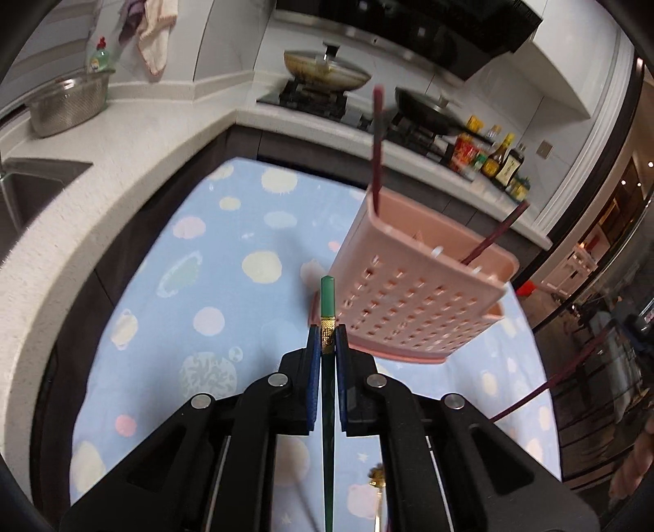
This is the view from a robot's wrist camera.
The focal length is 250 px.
Which is closer: the spot at pixel <241, 404>, the spot at pixel <309, 296>? Tell me briefly. Answer: Going with the spot at pixel <241, 404>.
how far away is the spot at pixel <330, 250> from the camera in this shot
Answer in a sentence. Answer: That's 34.1 centimeters.
Range to the spot at pixel <227, 167>? Answer in a sentence. Answer: It's roughly 39.3 centimeters from the lens.
What is the depth value of the spot at pixel <440, 315>? Tell me briefly. Answer: About 20.2 centimeters.
